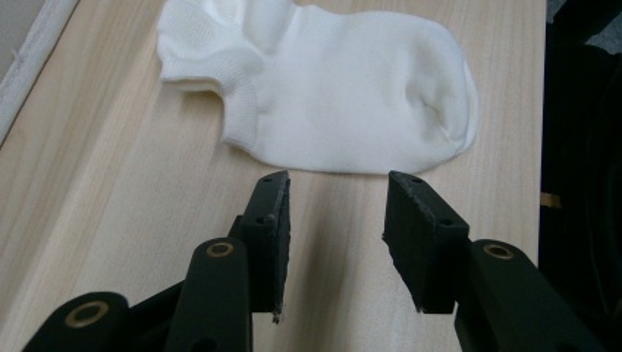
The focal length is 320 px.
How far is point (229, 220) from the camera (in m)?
0.137
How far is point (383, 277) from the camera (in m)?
0.135
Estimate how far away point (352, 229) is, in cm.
13.9
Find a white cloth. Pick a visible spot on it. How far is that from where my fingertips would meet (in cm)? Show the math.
Where the fingertips would meet: at (338, 197), depth ≈ 11.4 cm
White cloth: at (344, 88), depth ≈ 15.5 cm
Forward = object depth - fingertip depth = 15.5 - 11.4 = 4.1 cm
Right of the fingertips ≈ 0.6 cm
Down from the fingertips ≈ -5.0 cm
Straight-line distance = √(forward² + right² + down²) = √(4.1² + 0.6² + (-5.0)²) = 6.5 cm
